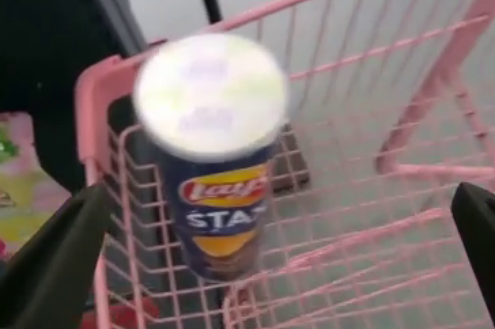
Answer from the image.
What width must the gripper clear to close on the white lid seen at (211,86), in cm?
7.0

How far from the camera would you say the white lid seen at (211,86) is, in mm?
203

